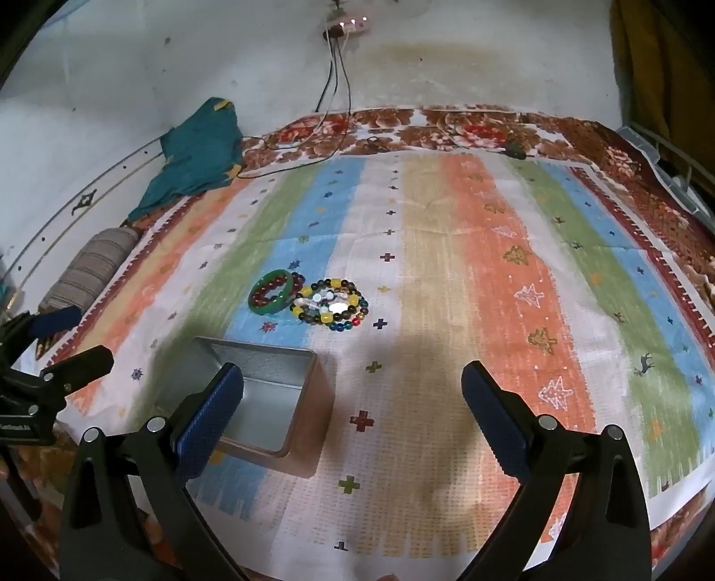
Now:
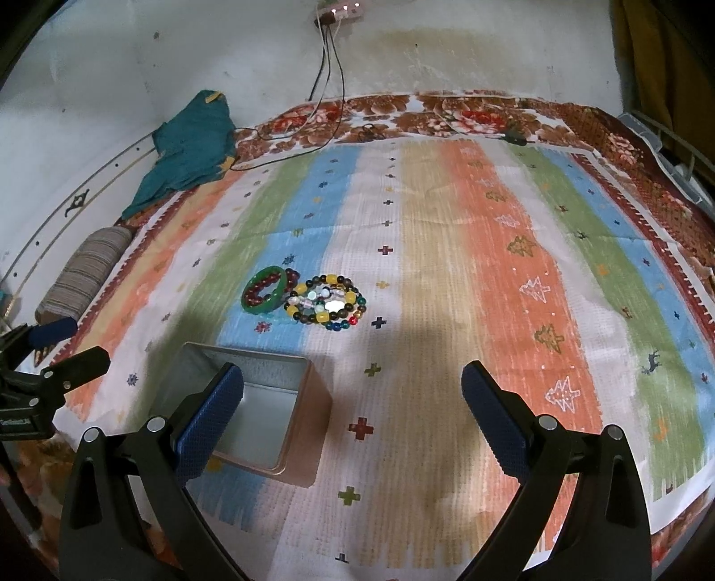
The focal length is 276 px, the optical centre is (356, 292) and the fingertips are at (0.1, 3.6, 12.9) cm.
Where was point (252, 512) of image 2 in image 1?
[253, 502]
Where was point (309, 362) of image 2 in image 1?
[313, 358]
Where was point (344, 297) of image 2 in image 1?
[347, 300]
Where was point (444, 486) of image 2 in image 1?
[441, 478]
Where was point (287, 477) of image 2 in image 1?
[289, 467]
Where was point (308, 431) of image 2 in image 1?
[311, 423]
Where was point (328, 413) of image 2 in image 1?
[330, 407]
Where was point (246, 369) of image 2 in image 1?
[251, 365]
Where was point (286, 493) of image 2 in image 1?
[287, 483]
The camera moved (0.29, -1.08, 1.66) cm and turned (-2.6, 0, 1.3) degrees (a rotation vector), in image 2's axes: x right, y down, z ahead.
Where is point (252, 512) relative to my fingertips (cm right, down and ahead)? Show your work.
Match in image 1: (253, 502)
Lens distortion: too large to triangulate
Depth: about 16.2 cm
Right of the camera: about -8.7 cm
Down from the camera: about 18.4 cm
From the fingertips = (right, down, depth) - fingertips = (-8.7, 18.4, 16.2) - (0.1, 3.6, 12.9) = (-8.8, 14.8, 3.3) cm
Would closing now pinch that exact spot? no
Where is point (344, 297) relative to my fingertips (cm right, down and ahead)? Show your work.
Match in image 1: (347, 300)
Lens distortion: small
With the camera's turn undone = (347, 300) rotated by (2.6, 0, -1.3) degrees = (347, 288)
Disparity in y = 288 - 297 = -9 px, too small to triangulate
Depth: about 31.9 cm
Right of the camera = (x - centre x) * depth / focal length = (344 - 356) * 31.9 / 276 = -1.4 cm
Down from the camera = (y - centre y) * depth / focal length = (297 - 292) * 31.9 / 276 = 0.6 cm
From the fingertips = (right, down, depth) - fingertips = (-1.4, 0.6, 31.9) - (0.1, 3.6, 12.9) = (-1.5, -3.0, 19.0) cm
Would closing now pinch that exact spot? no
